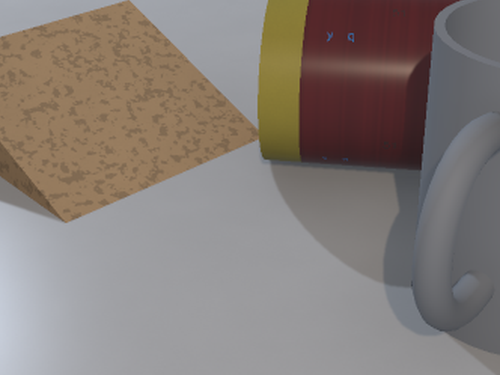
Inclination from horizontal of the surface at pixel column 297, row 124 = 82 deg
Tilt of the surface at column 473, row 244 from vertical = 0 deg
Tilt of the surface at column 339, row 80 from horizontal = 67 deg
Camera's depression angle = 30 deg
